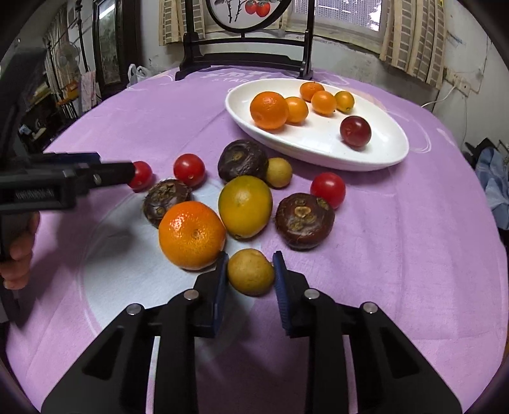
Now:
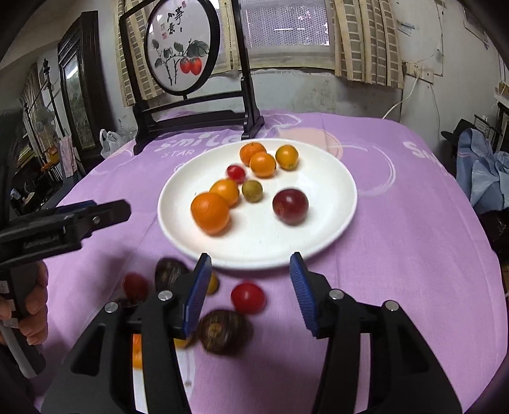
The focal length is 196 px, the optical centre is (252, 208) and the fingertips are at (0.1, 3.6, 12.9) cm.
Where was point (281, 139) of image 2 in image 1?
[338, 88]
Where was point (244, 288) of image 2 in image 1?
[329, 177]
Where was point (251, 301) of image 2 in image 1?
[336, 189]
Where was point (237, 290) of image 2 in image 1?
[318, 180]
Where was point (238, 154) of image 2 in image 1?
[298, 88]
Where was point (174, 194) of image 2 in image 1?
[234, 103]
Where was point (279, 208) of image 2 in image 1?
[347, 129]
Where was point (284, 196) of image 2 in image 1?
[354, 120]
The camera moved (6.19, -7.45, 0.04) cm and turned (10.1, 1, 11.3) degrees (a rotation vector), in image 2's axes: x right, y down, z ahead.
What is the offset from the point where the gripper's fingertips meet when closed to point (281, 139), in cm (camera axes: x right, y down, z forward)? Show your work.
Same point in image 1: (338, 88)
Lens distortion: too large to triangulate
Depth ≈ 32.5 cm
Right of the camera ≈ 5.1 cm
Down from the camera ≈ -11.9 cm
Offset = (right, down, depth) − fingertips = (5.1, -11.9, 32.5) − (0.1, 3.6, 12.9) = (5.0, -15.5, 19.6) cm
Between the fingers? no
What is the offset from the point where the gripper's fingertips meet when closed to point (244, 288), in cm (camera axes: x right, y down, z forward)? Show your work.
Same point in image 1: (329, 177)
Lens distortion: too large to triangulate
Depth ≈ 14.9 cm
Right of the camera ≈ -0.6 cm
Down from the camera ≈ 6.5 cm
Offset = (right, down, depth) − fingertips = (-0.6, 6.5, 14.9) − (0.1, 3.6, 12.9) = (-0.7, 2.9, 2.0) cm
Between the fingers? no
